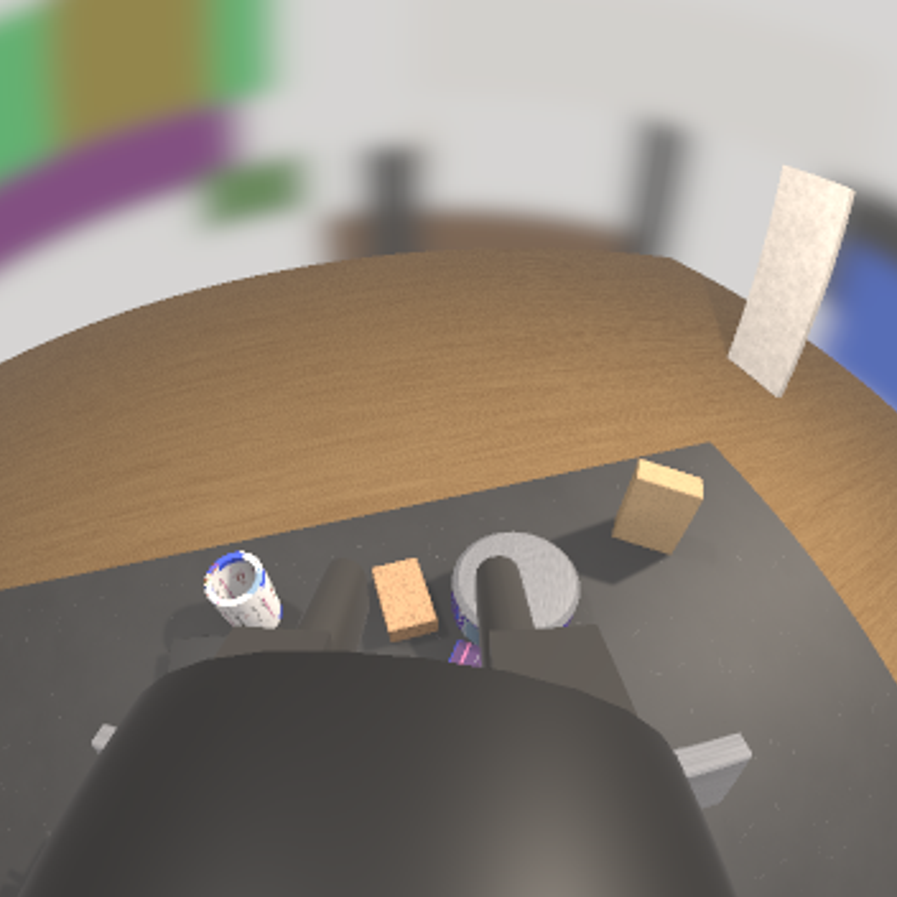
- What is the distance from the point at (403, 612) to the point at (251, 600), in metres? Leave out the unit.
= 0.099
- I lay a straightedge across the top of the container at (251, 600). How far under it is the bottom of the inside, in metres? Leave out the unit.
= 0.044
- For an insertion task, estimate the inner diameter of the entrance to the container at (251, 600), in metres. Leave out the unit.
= 0.033
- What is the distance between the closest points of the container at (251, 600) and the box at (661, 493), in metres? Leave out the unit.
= 0.264
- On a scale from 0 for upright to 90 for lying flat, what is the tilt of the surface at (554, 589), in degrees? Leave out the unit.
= 90
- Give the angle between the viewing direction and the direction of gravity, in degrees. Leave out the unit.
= 50
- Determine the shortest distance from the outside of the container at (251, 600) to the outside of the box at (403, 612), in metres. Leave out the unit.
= 0.071
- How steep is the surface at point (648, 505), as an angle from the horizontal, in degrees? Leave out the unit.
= 90
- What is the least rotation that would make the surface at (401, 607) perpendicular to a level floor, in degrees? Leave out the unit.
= 90
